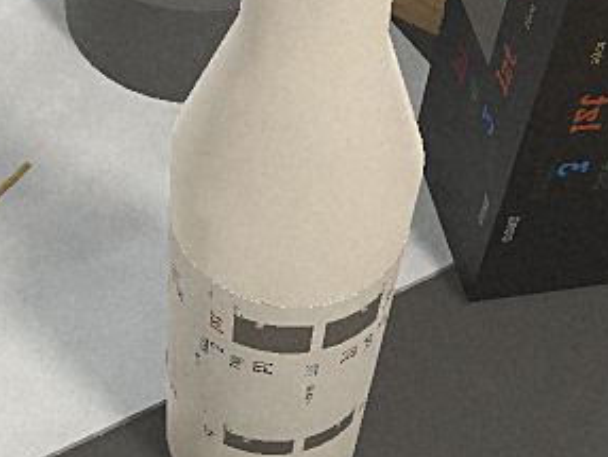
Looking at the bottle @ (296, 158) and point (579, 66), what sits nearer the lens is the bottle @ (296, 158).
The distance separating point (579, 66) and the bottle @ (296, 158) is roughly 12 cm.
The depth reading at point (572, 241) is 45 cm.
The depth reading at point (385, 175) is 31 cm.
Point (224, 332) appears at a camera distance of 34 cm.
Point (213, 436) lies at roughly 39 cm from the camera.
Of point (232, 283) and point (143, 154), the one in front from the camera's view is point (232, 283).
